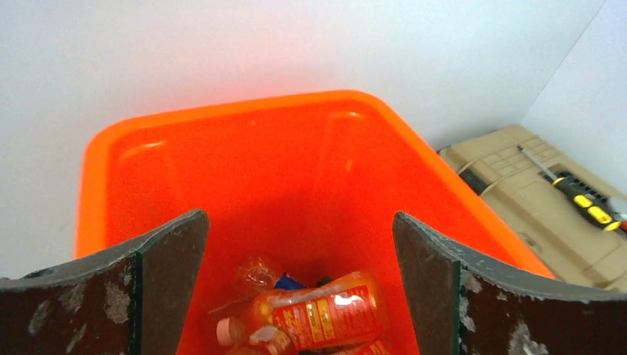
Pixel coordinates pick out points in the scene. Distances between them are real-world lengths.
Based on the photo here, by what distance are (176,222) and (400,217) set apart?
0.303ft

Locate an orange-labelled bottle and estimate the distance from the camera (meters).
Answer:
(325, 310), 0.328 meters

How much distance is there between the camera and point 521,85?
621 mm

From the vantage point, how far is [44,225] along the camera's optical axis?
0.377 meters

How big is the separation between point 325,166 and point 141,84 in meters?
0.229

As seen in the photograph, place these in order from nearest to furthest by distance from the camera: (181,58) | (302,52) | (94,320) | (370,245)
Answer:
(94,320) < (181,58) < (302,52) < (370,245)

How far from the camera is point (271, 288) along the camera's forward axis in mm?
447

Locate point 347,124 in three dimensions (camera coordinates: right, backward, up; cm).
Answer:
(4.2, -38.1, 6.5)

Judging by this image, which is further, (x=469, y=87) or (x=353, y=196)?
(x=469, y=87)

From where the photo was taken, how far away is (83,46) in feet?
0.921

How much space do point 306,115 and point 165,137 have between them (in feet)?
0.483

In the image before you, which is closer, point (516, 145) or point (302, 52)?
point (302, 52)

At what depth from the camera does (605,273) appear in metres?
0.437

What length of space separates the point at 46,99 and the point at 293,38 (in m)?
0.251

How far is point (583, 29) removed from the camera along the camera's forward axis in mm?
575

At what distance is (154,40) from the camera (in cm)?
30.2

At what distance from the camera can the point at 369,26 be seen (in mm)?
392

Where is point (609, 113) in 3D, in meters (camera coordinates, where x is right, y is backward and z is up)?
(0.542, -0.577, 0.120)
